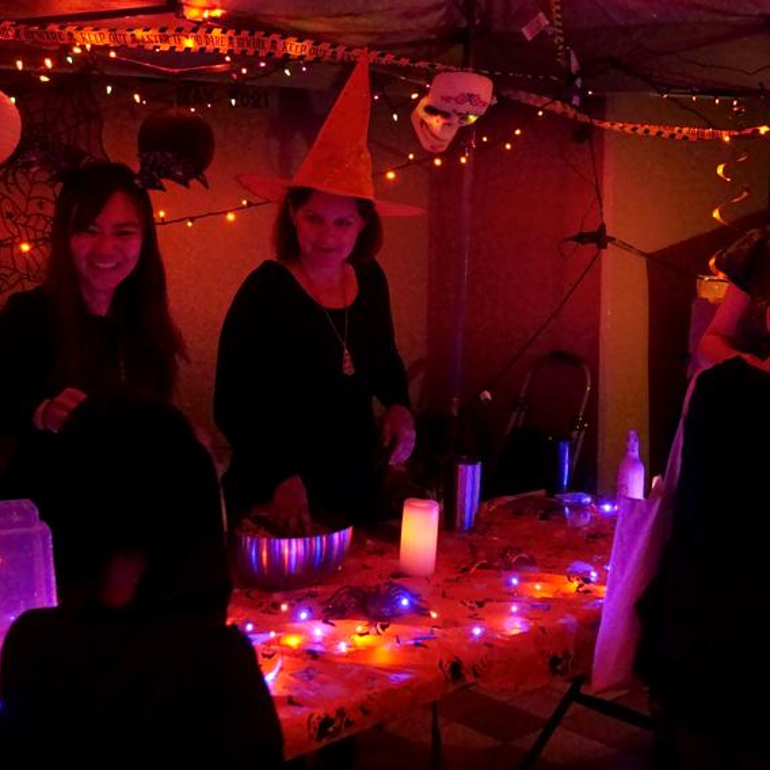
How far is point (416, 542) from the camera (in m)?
2.74
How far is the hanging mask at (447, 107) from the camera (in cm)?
404.7
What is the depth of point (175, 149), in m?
4.56
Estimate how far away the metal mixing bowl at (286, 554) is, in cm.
256.4
